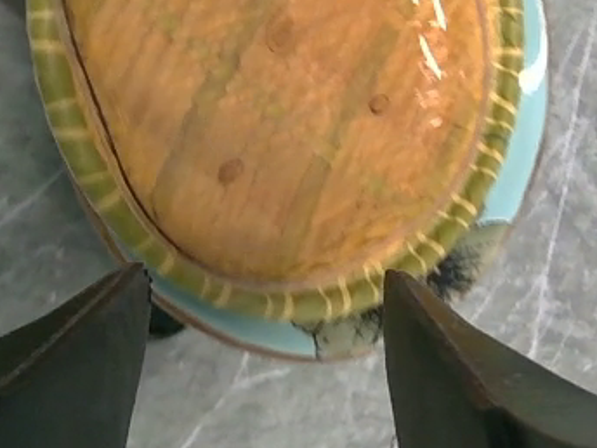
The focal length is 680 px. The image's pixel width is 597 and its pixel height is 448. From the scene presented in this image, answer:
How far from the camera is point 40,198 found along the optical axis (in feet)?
0.766

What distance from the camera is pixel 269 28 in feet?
0.692

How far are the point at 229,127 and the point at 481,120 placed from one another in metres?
0.101

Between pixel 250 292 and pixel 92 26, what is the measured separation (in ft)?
0.283

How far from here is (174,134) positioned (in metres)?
0.193

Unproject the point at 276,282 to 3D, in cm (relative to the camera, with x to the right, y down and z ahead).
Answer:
(-0.7, 1.8, 20.9)

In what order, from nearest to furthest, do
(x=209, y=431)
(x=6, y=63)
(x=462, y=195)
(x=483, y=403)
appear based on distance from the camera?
(x=483, y=403), (x=6, y=63), (x=462, y=195), (x=209, y=431)

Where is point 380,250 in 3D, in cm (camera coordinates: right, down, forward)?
(2.8, 0.9, 23.5)

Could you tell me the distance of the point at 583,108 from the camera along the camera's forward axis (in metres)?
0.404

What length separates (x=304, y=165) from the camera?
0.727 ft

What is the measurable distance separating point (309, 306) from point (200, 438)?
0.109 m

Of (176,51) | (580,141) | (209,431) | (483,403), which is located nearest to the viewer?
(483,403)

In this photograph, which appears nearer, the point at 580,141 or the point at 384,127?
the point at 384,127

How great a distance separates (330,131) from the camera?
22.7cm

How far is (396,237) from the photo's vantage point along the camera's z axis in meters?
0.239

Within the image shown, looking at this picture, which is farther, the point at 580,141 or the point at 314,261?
the point at 580,141

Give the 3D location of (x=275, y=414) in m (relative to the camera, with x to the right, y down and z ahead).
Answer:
(-0.011, 0.086, 0.310)

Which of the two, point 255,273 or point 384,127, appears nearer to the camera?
point 255,273

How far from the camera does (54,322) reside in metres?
0.107

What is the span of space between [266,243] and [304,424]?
141 millimetres

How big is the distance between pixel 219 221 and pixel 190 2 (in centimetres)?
6.4

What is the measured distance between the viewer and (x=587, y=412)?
0.074m

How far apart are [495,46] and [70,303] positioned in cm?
19.2
